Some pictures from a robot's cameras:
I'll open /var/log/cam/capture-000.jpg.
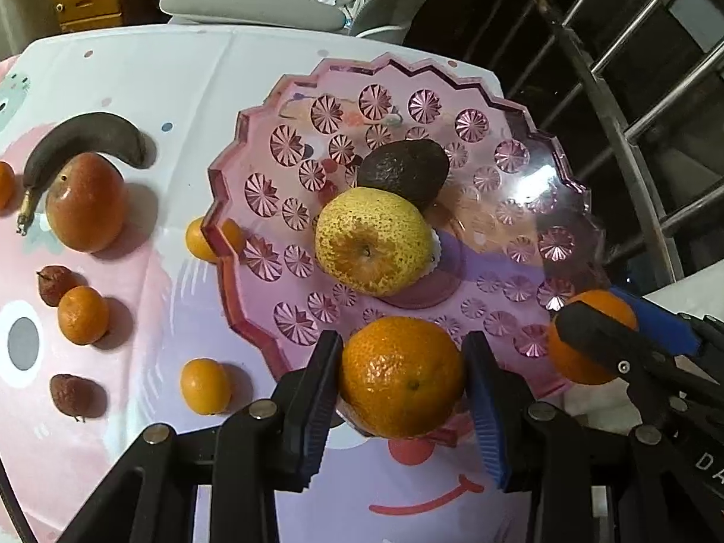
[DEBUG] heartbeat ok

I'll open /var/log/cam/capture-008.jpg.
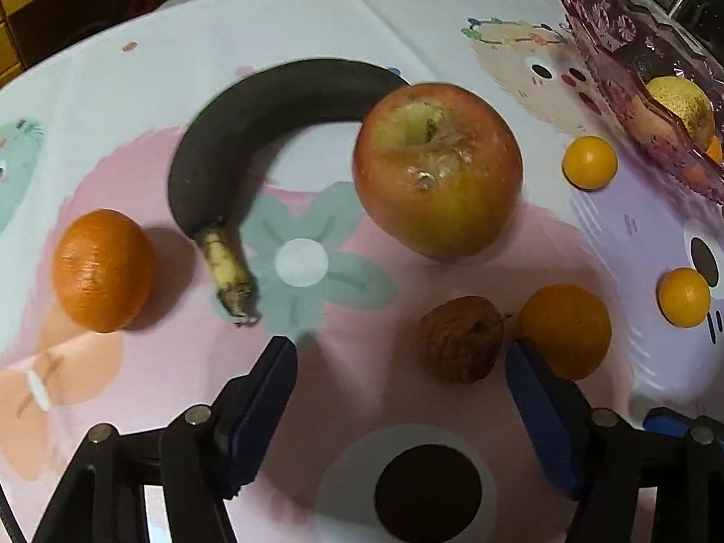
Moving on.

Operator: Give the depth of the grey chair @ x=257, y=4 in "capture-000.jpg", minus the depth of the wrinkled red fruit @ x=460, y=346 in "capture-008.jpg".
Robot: 211 mm
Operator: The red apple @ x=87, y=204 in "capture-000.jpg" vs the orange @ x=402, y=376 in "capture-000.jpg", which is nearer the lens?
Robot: the orange
